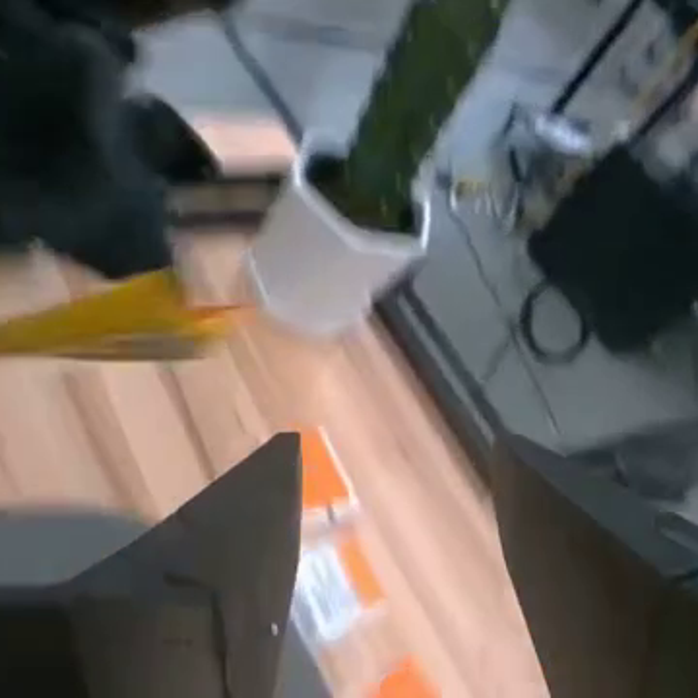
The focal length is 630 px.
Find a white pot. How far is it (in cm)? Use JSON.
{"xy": [324, 264], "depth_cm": 52.7}
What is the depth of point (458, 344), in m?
2.074
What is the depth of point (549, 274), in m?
2.524
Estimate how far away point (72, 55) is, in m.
0.171
